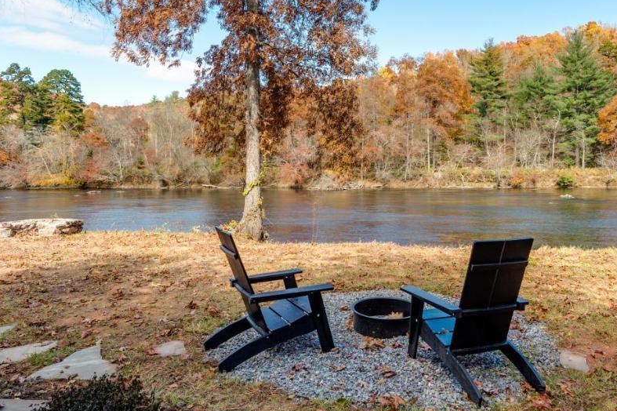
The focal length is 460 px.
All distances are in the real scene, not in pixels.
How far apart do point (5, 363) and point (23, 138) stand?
149 ft

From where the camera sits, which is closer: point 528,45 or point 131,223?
point 131,223

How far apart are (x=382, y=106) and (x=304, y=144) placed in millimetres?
15765

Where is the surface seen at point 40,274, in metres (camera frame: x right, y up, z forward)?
(-3.71, -0.93, 6.96)

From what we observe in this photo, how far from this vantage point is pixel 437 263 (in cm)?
725

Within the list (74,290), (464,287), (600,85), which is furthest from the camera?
(600,85)

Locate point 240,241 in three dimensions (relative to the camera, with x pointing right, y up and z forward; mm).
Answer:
(-1400, -747, 10062)

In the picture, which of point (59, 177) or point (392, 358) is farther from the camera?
point (59, 177)

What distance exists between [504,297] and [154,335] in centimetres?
306

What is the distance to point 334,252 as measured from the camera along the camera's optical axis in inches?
334

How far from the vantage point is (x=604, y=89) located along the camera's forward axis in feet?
121

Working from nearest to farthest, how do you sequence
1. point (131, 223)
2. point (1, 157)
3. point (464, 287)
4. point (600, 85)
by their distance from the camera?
point (464, 287) < point (131, 223) < point (600, 85) < point (1, 157)

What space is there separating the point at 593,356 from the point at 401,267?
351cm

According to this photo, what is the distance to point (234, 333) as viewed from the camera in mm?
4015

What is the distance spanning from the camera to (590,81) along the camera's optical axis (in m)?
36.3

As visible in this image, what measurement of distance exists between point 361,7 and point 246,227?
5472mm

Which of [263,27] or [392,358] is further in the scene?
[263,27]

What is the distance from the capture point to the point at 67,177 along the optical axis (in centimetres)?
4158

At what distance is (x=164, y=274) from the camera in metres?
6.83

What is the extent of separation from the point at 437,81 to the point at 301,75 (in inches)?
1254

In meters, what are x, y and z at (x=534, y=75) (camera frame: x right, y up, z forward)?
(20.80, 11.93, 39.35)

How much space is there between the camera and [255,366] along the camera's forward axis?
3672 mm

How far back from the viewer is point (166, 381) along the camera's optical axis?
3.42 m
